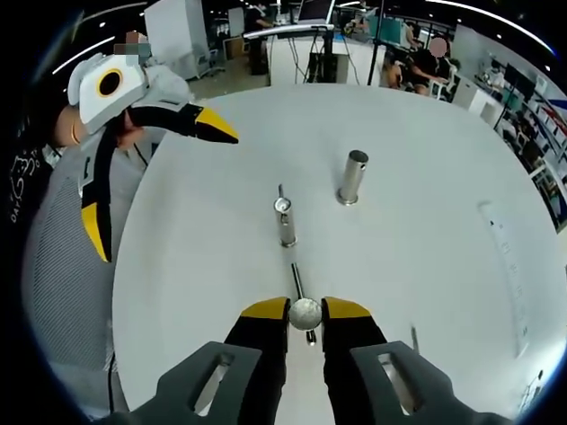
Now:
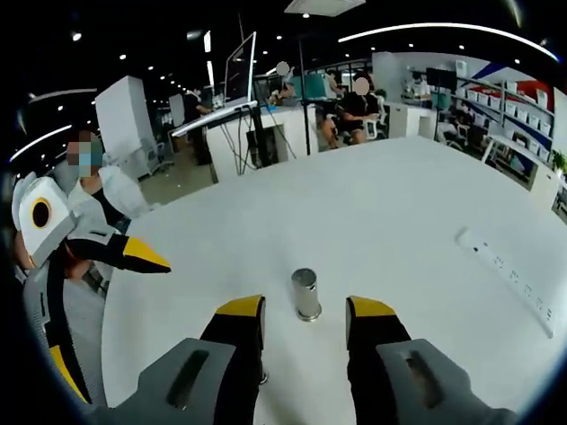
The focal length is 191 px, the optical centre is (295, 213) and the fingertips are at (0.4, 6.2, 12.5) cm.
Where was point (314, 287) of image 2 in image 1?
[364, 167]
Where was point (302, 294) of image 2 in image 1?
[350, 172]
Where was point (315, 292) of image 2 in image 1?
[362, 175]
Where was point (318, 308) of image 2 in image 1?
[355, 197]
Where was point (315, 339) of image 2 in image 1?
[346, 221]
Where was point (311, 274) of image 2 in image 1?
[364, 156]
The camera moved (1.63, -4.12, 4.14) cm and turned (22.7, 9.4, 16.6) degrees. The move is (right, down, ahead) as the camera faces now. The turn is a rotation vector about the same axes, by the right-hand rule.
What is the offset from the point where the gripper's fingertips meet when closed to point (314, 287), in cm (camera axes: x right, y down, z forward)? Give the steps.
Same point in image 1: (364, 167)
Lens distortion: too large to triangulate
Depth by eye ≈ 14.0 cm
Right of the camera ≈ 1.5 cm
Down from the camera ≈ 5.7 cm
Offset = (right, down, depth) − fingertips = (1.5, 5.7, 14.0) − (0.4, 6.2, 12.5) = (1.1, -0.5, 1.5) cm
Between the fingers? maybe
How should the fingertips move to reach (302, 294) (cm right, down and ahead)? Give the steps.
Same point in image 1: (350, 172)
Lens distortion: too large to triangulate
Depth by eye ≈ 13.9 cm
Right of the camera ≈ 0.5 cm
Down from the camera ≈ 6.2 cm
Offset = (right, down, depth) − fingertips = (0.5, 6.2, 13.9) − (0.4, 6.2, 12.5) = (0.1, 0.0, 1.4) cm
Between the fingers? maybe
